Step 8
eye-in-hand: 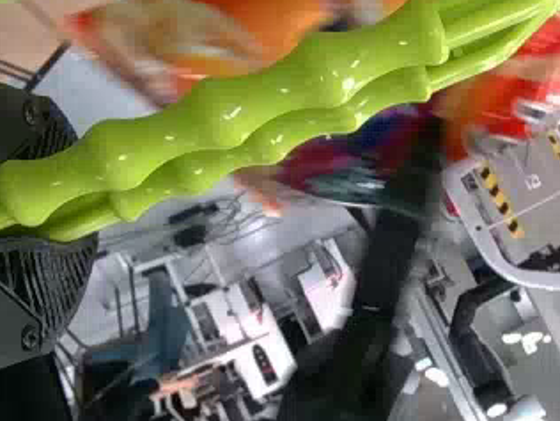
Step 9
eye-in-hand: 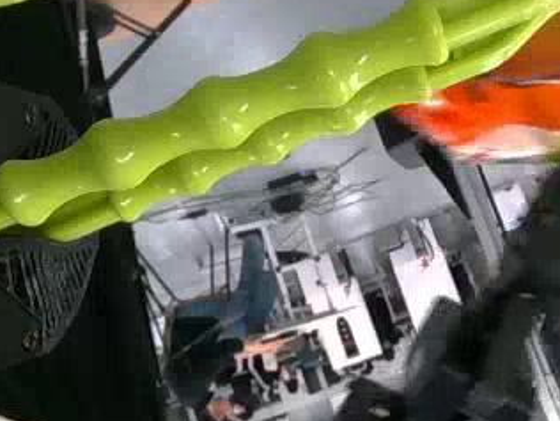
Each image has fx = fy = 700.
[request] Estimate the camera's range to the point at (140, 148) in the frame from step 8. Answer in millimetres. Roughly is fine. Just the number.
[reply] 132
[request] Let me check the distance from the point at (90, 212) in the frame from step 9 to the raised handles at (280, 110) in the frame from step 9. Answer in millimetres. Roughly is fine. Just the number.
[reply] 51
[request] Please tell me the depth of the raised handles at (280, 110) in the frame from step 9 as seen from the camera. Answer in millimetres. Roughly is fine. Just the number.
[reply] 141
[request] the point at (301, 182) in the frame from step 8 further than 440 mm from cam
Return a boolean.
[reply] false
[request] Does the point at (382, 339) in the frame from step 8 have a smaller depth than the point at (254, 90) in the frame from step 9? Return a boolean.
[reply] false
